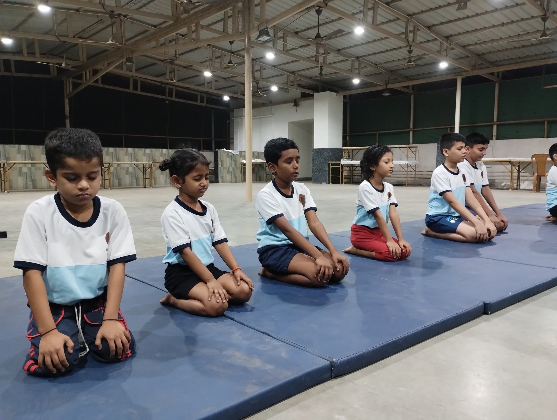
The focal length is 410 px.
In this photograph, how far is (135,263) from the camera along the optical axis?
2.87 m

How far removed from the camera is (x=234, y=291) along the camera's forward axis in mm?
1951

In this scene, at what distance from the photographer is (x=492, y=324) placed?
1.87 metres

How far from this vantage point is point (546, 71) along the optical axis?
12406 millimetres

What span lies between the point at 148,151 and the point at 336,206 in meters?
9.72

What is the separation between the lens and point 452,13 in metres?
9.39

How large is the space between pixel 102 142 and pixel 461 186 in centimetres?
1477

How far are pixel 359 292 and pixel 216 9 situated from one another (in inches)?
305

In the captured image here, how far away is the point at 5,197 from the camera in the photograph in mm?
9203

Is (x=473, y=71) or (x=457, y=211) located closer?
(x=457, y=211)

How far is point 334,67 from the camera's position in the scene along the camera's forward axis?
42.0 feet

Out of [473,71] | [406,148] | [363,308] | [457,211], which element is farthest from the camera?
[406,148]

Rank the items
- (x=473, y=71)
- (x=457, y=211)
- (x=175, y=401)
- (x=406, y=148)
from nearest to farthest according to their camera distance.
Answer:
(x=175, y=401) < (x=457, y=211) < (x=473, y=71) < (x=406, y=148)

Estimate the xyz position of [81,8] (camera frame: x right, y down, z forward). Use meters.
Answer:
(-4.42, -4.52, 9.21)

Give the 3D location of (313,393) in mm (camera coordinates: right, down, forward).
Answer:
(113, 586, 1311)

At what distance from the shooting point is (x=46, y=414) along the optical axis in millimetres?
1105

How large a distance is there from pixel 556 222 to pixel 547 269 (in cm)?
256

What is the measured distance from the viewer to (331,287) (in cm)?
236

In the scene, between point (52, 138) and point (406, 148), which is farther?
point (406, 148)

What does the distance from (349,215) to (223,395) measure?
491 centimetres

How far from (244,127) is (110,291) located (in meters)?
18.5

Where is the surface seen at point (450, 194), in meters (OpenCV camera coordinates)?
(1.53, -0.14, 3.64)

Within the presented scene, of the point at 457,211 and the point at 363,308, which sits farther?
the point at 457,211
